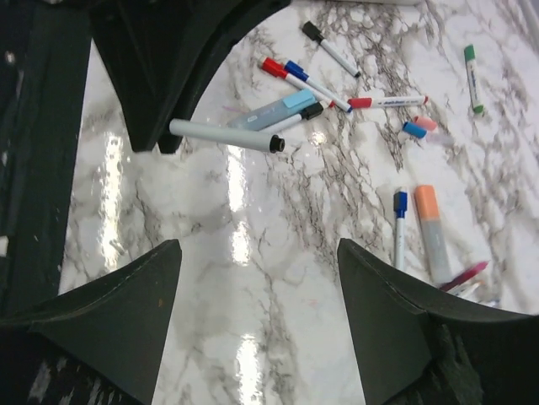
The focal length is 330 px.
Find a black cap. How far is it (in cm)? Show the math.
Position in the image: (309, 29)
Edge pixels: (304, 24), (322, 40)
Size in pixels = sqrt((322 - 304)^2 + (40 - 24)^2) = 24 px
Real size: about 3.2 cm
Depth = focal length * real size / size in pixels = 330 * 3.2 / 24 = 44.0 cm
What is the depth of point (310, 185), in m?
0.391
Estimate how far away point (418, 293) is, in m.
0.085
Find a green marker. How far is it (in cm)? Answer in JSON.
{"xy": [477, 107], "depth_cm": 48.6}
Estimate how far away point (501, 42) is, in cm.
55.9
